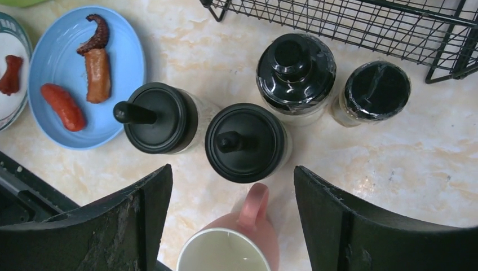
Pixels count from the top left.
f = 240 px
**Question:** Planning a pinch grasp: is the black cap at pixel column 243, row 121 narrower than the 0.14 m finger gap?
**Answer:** Yes.

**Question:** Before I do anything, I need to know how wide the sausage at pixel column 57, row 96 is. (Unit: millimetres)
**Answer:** About 28 mm.

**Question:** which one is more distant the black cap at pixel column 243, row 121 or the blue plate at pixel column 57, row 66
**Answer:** The blue plate.

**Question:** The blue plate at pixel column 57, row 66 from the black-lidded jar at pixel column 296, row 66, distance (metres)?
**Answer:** About 0.387 m.

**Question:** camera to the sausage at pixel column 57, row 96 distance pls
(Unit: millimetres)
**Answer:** About 338 mm.

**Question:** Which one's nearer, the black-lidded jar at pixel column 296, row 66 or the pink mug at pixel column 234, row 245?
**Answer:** The black-lidded jar.

